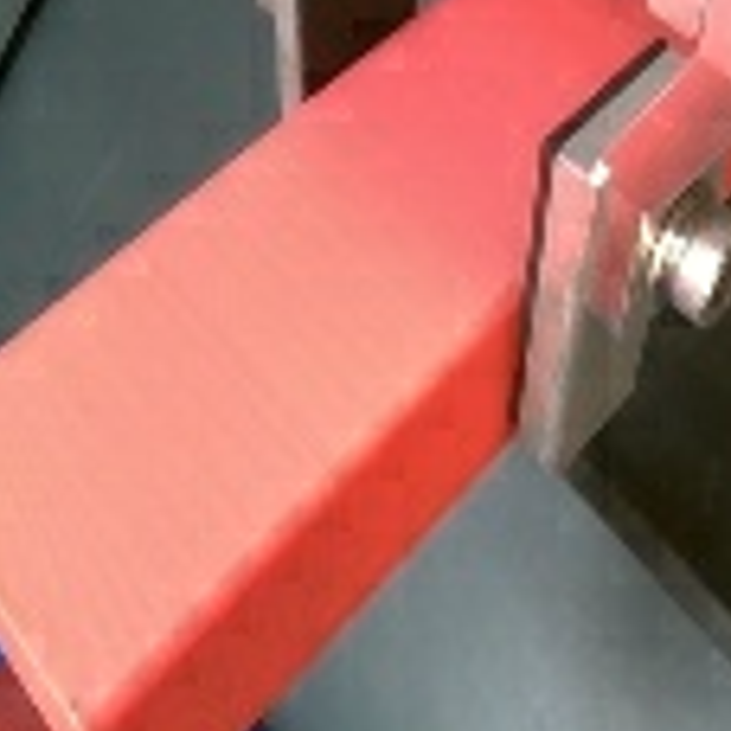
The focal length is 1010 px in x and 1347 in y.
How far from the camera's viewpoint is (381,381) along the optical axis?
12.7 cm

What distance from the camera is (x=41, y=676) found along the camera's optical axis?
0.10 metres

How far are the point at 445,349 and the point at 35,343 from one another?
5.2 centimetres

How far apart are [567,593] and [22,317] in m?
0.24

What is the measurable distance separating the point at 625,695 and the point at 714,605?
0.07 metres

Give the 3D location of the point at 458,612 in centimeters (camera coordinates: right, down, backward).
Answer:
(3.0, 6.0, -31.9)

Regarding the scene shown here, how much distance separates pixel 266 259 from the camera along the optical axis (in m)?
0.14

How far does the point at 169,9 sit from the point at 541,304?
31.6 centimetres

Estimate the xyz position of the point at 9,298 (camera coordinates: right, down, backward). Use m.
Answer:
(-0.148, -0.020, -0.425)

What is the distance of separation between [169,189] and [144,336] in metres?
0.28

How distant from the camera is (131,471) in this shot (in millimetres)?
118

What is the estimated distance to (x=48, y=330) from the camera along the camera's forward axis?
0.425 feet

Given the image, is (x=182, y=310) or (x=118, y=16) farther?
(x=118, y=16)

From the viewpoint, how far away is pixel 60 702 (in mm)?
104

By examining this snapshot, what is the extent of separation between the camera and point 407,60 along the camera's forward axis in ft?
0.52

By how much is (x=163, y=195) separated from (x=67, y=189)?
0.05 m

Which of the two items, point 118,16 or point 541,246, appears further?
point 118,16

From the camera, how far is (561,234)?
0.12 meters

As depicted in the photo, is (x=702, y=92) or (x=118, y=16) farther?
(x=118, y=16)

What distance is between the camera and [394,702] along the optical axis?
0.32 meters

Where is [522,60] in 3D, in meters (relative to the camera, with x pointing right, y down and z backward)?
(0.024, -0.035, -0.158)
